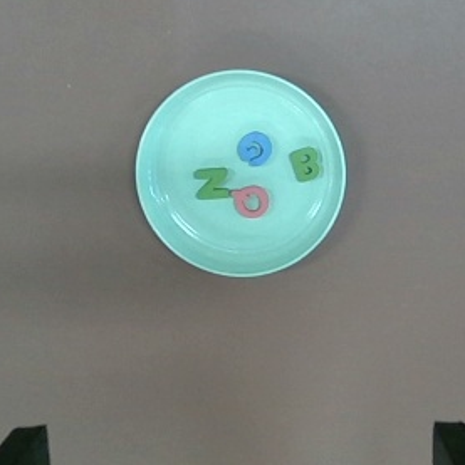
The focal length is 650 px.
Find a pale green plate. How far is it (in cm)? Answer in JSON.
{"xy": [240, 175], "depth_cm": 63.4}
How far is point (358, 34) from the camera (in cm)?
60.9
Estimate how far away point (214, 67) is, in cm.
61.8
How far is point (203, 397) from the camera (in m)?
0.69
